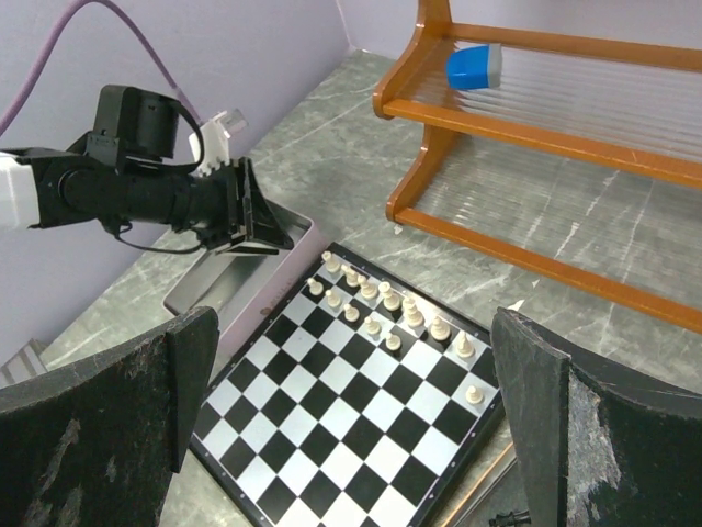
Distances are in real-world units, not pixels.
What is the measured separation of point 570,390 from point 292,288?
1.674ft

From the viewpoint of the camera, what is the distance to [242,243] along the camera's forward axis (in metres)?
0.53

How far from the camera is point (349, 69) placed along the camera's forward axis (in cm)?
81.8

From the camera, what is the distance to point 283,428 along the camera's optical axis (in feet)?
1.61

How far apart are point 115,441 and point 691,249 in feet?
1.77

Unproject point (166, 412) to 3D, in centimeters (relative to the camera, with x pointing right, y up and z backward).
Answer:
(-4.3, -3.5, -11.4)

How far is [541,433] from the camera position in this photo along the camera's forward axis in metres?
0.10

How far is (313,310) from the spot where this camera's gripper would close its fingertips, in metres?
0.41

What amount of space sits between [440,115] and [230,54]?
416mm

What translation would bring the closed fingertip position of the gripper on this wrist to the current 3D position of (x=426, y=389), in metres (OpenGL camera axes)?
(0.073, -0.105, -0.315)

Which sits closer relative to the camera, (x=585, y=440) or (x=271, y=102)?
(x=585, y=440)

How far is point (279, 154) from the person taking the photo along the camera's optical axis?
75.6cm

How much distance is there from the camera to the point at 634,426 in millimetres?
67

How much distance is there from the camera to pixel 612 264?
0.48 meters

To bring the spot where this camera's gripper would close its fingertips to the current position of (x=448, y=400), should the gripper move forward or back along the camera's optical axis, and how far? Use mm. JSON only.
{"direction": "forward", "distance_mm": 302}

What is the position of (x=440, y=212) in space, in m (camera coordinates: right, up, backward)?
(0.113, 0.064, -0.591)

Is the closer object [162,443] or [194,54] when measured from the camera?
[162,443]

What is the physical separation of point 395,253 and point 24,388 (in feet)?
1.68

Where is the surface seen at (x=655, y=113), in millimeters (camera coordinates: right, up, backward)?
(257, 126, -387)

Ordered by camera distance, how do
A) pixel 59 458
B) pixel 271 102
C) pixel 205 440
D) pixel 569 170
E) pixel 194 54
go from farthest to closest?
pixel 271 102, pixel 194 54, pixel 569 170, pixel 205 440, pixel 59 458

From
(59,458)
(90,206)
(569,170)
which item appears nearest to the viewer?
(59,458)

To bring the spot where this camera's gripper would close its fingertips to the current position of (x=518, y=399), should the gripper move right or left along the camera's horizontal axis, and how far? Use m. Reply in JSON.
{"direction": "right", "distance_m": 0.042}

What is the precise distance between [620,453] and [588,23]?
58.1cm

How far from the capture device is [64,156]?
15.39 inches

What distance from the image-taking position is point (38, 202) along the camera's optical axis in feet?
1.25

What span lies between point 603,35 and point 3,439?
619mm

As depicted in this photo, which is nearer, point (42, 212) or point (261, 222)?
point (42, 212)
